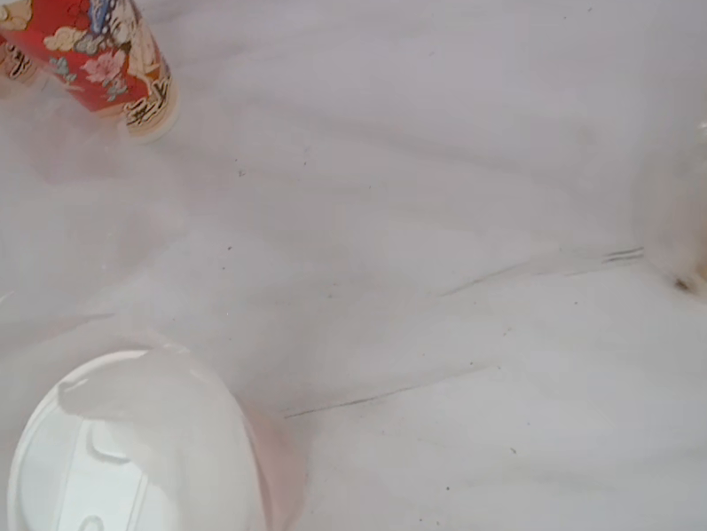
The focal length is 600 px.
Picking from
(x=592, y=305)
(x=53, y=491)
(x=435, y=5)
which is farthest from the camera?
(x=435, y=5)

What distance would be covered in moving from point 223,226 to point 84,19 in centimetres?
14.2

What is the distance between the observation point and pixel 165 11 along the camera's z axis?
0.477 m

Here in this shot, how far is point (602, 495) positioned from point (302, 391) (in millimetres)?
186

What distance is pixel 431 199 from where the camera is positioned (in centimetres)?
40.2

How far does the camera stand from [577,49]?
16.55 inches

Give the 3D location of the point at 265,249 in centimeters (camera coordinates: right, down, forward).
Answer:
(-6.1, -1.0, 40.8)

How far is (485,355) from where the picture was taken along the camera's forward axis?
367 millimetres

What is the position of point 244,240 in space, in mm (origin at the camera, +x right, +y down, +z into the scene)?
(-76, -15, 411)

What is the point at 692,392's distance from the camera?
1.134 ft

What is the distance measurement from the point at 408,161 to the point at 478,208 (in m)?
0.057

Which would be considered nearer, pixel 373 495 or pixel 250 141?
pixel 373 495

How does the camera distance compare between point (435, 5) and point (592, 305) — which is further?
point (435, 5)

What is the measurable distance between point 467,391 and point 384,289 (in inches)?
3.14

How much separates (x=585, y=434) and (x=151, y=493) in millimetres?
258

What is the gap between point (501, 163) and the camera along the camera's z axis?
403mm

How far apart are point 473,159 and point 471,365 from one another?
13.0 centimetres

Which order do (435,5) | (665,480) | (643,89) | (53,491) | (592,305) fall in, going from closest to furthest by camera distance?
(53,491) → (665,480) → (592,305) → (643,89) → (435,5)

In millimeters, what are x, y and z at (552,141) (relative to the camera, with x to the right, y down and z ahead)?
(130, -75, 403)

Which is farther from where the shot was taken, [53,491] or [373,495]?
[373,495]

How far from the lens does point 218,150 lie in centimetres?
43.5

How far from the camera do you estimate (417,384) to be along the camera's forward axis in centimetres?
36.8

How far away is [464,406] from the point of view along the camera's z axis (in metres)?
0.360
